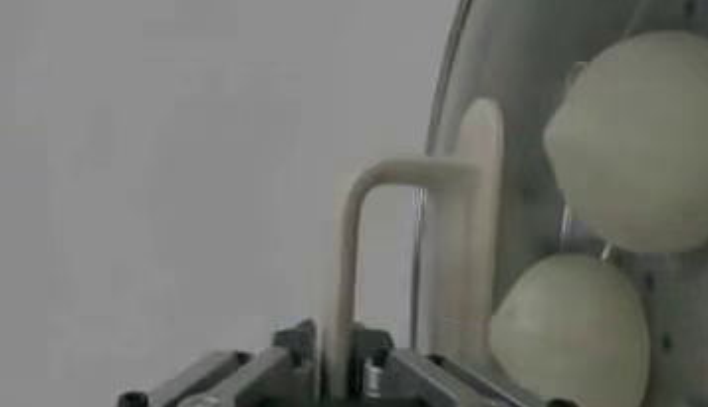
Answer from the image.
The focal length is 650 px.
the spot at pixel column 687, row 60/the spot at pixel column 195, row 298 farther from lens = The spot at pixel column 195, row 298.
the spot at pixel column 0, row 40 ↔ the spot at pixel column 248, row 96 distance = 19 centimeters.
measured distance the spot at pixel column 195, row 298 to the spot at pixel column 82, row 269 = 9 centimeters.
